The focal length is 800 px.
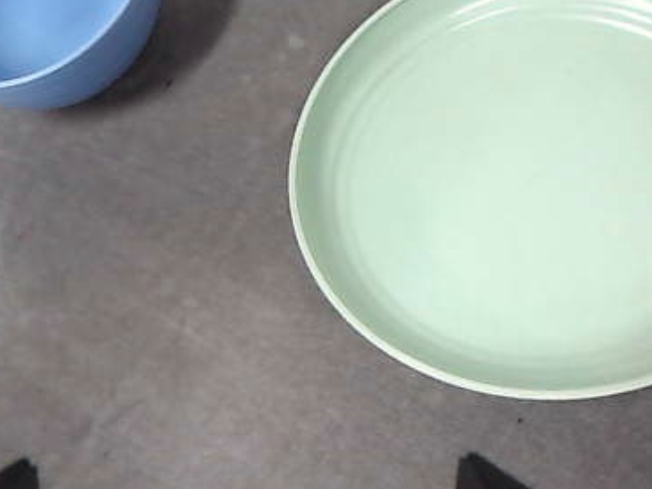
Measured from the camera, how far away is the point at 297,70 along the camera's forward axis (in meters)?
0.404

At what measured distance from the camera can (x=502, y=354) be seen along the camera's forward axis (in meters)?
0.319

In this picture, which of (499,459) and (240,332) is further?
(240,332)

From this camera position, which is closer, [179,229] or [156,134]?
[179,229]

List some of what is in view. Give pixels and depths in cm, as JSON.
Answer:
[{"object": "plate", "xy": [554, 168], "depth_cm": 35.1}]

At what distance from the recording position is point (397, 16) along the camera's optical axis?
0.374m

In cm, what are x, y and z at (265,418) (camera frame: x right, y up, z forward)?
(-2.5, -7.3, 33.4)

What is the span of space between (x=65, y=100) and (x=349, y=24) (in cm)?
14.5

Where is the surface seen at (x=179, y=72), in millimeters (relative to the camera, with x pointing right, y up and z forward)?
(-76, 90, 420)

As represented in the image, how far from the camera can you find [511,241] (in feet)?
1.120

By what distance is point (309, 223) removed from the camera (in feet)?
1.128

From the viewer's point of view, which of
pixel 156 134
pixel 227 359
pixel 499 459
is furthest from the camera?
pixel 156 134

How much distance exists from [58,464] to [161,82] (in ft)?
0.658

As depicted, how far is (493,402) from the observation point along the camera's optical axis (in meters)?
0.318

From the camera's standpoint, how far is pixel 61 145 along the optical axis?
0.418m

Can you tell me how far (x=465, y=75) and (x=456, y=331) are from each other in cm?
12.3

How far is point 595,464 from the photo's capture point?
11.88 inches

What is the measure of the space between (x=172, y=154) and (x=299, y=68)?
0.248 feet
